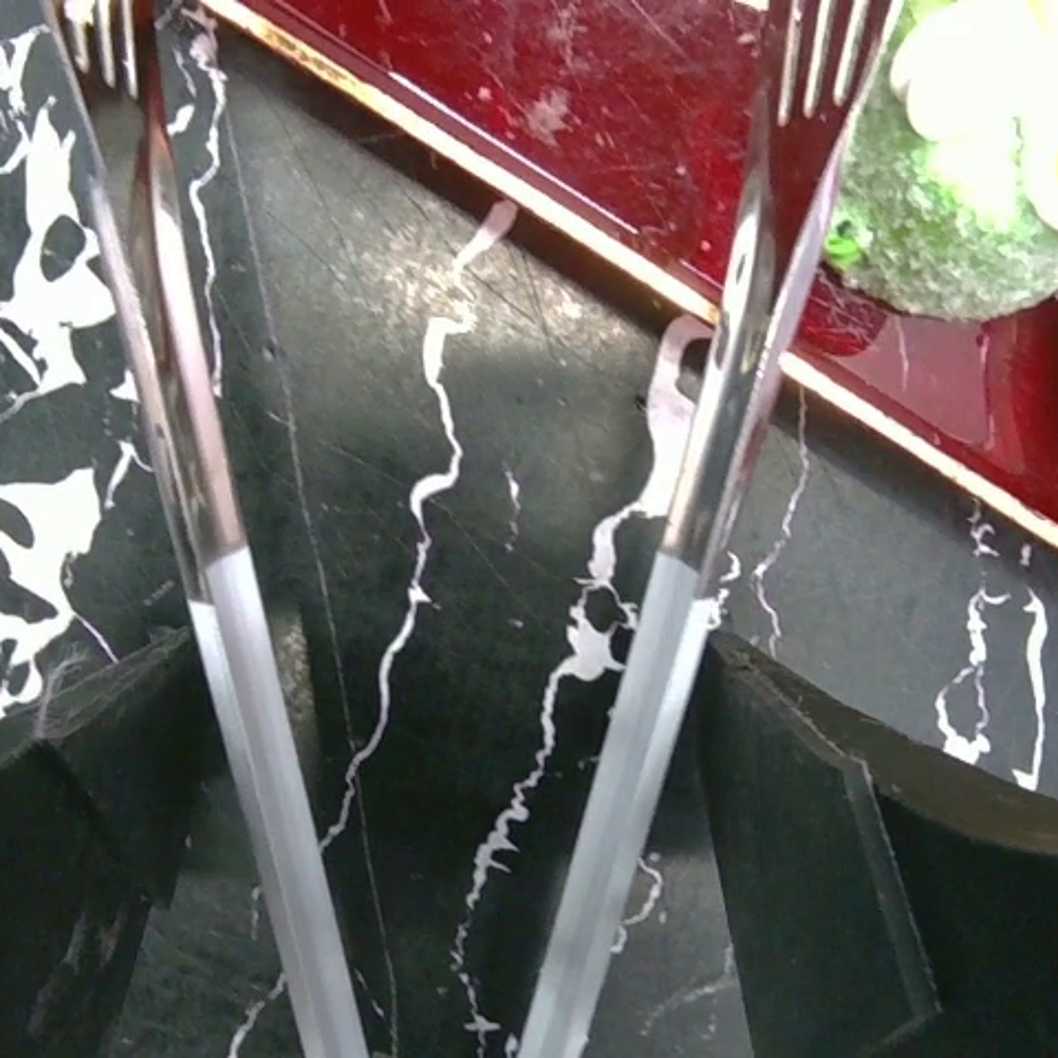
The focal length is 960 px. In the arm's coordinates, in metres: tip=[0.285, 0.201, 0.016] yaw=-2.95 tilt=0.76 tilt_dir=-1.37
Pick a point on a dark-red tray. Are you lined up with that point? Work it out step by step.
Dark-red tray: at (576, 98)
Where the gripper would land if lowered straight down: (448, 644)
Gap right in the image: about 0.019 m
Gap up in the image: about 0.083 m
Image right, in the arm's axes = (cos(yaw), sin(yaw)) = (cos(-2.95), sin(-2.95)) = (-0.982, -0.190)
Image up, in the arm's axes = (-sin(yaw), cos(yaw)) = (0.190, -0.982)
Move = gap right * image right + gap up * image up = 0.019 * (-0.982, -0.190) + 0.083 * (0.190, -0.982) = (-0.003, -0.085) m
Target = tip + move = (0.285, 0.201) + (-0.003, -0.085) = (0.282, 0.116) m
Distance to move = sqrt((-0.003)^2 + (-0.085)^2) = 0.085 m
Lined up (within 0.02 m)? 0.085 >= 0.02, so no
